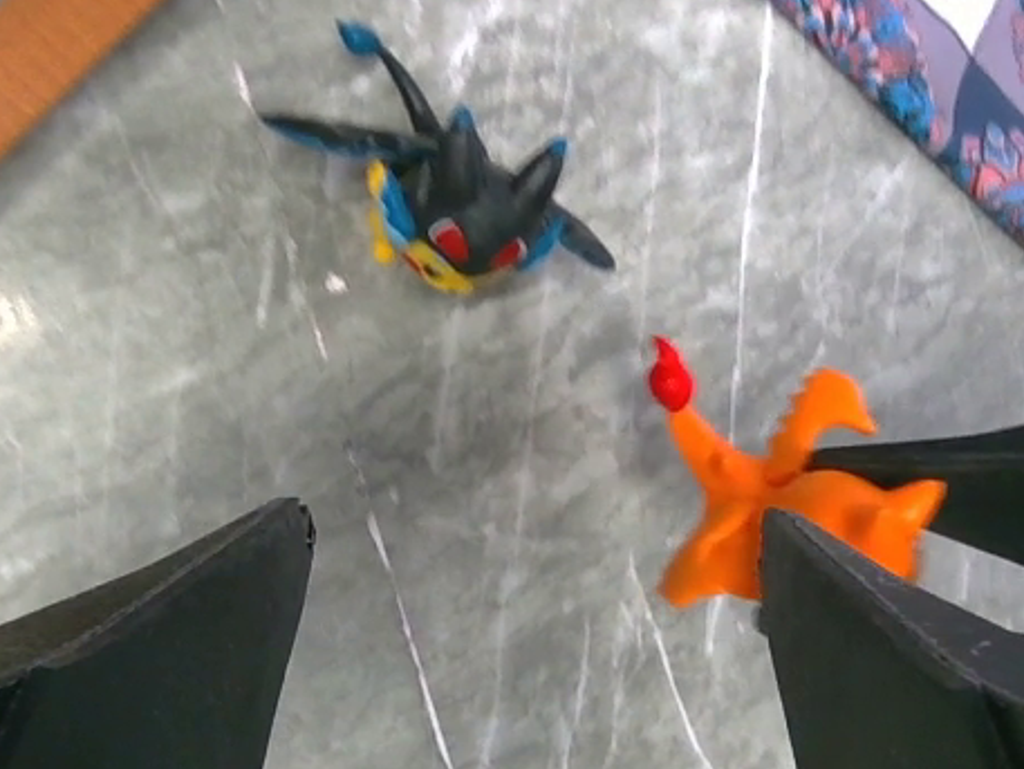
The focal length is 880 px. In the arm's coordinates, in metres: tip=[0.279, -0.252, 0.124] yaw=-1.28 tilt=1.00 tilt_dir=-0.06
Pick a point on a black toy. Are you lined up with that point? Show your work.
Black toy: pixel (460, 209)
Where the gripper would land if lowered vertically: (362, 493)
Gap right in the picture ≈ 0.005 m
Gap up in the picture ≈ 0.068 m
Picture right, in the arm's axes = (cos(yaw), sin(yaw)) = (cos(-1.28), sin(-1.28)) = (0.287, -0.958)
Picture up, in the arm's axes = (-sin(yaw), cos(yaw)) = (0.958, 0.287)
Move = gap right * picture right + gap up * picture up = 0.005 * (0.287, -0.958) + 0.068 * (0.958, 0.287) = (0.067, 0.015) m
New position = tip + move = (0.279, -0.252) + (0.067, 0.015) = (0.346, -0.237) m
Length of the move = sqrt(0.067^2 + 0.015^2) = 0.069 m
Lined up (within 0.02 m)? 0.069 >= 0.02, so no
